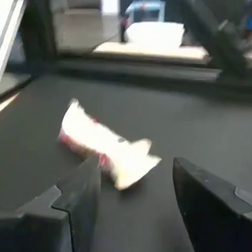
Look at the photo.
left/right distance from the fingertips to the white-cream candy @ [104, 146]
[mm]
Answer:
left: 18mm
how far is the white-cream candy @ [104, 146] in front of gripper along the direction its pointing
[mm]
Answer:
approx. 25mm
